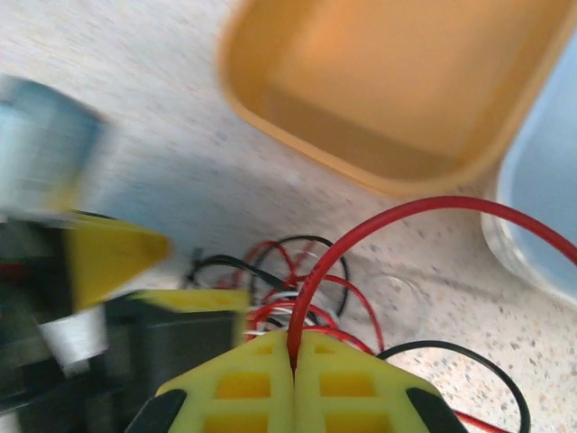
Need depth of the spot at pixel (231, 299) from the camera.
15.1 centimetres
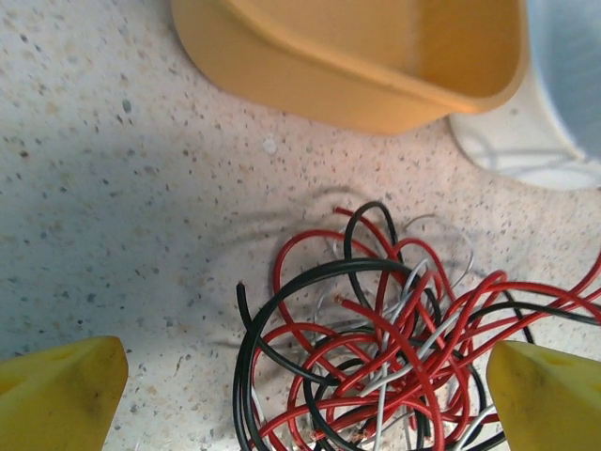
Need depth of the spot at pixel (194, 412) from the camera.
14.3 centimetres
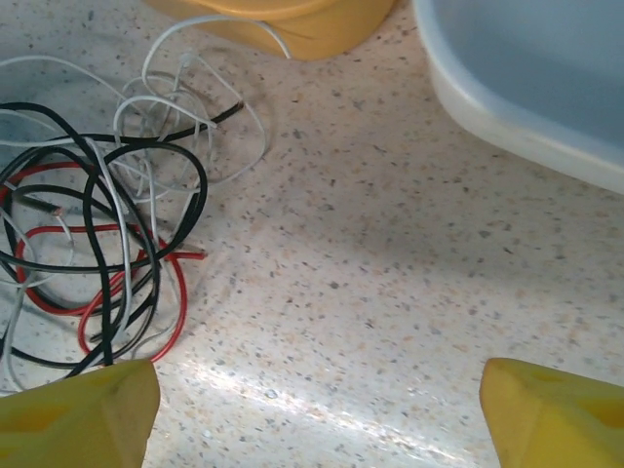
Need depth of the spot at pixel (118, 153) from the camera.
17.7 centimetres
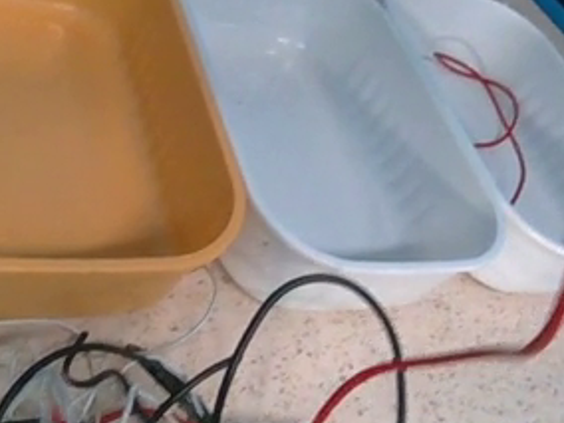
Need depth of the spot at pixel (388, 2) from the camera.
53.9 centimetres
